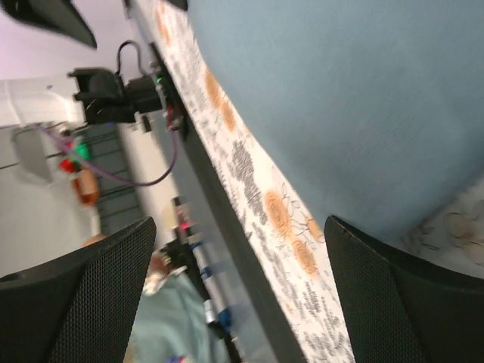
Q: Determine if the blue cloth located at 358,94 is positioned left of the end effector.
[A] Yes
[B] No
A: B
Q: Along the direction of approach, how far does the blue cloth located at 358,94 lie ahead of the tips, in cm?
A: 1.4 cm
